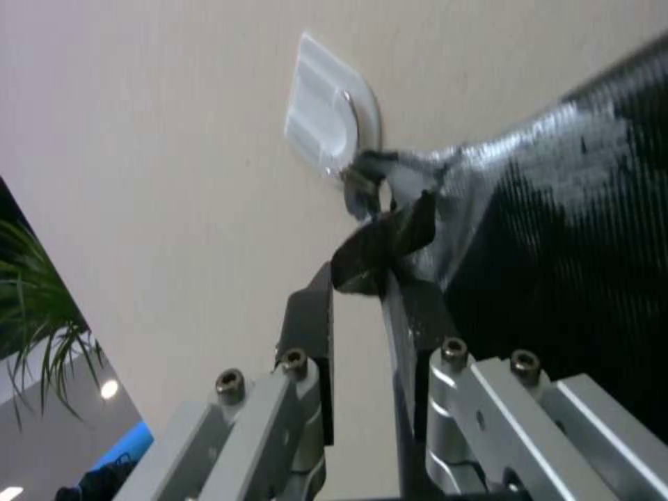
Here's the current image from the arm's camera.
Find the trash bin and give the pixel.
Not found
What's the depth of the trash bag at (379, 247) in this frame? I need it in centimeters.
11.6 centimeters
